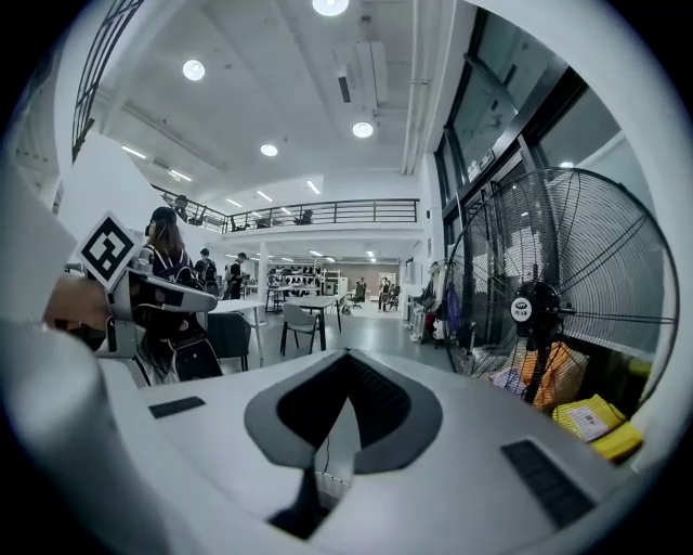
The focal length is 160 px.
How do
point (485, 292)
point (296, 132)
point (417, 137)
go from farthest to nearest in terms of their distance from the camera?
point (296, 132)
point (417, 137)
point (485, 292)

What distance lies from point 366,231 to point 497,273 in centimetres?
380.7

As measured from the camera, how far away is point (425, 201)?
420.1 cm

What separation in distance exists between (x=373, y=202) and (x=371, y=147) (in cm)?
181.1

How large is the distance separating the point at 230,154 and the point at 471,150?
7.529 meters

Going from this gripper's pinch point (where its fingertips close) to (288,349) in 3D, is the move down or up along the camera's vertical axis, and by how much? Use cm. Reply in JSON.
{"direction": "down", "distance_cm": 122.0}

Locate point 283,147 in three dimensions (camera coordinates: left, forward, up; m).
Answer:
(2.214, 4.683, 4.166)

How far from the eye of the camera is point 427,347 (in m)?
2.506

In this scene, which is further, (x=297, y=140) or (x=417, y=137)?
(x=297, y=140)

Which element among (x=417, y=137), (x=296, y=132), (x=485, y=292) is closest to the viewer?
(x=485, y=292)

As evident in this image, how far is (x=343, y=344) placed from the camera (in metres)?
2.767

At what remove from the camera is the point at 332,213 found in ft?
17.866

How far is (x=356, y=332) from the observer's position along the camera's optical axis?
349.2 centimetres

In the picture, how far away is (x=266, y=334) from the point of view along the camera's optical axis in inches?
116.12

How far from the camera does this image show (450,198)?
3343 mm

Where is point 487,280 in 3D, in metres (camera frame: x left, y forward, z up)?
(-1.912, 1.819, -0.159)

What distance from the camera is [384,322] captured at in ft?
14.572

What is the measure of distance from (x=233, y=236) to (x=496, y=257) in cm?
796.2

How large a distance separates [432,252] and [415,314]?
1.575 metres

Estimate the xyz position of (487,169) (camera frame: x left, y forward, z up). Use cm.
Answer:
(-187.5, 157.4, 132.0)

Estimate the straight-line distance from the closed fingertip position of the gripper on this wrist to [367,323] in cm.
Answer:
449.2

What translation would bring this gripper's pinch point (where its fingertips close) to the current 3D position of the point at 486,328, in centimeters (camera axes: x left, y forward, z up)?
(-188.8, 163.0, -76.3)

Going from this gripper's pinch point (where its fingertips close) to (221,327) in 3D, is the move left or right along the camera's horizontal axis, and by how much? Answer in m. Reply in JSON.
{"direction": "left", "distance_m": 1.005}

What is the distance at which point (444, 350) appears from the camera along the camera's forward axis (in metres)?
2.299

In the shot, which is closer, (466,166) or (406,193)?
(466,166)

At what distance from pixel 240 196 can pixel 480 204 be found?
839.2cm

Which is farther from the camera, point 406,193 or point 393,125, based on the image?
point 406,193
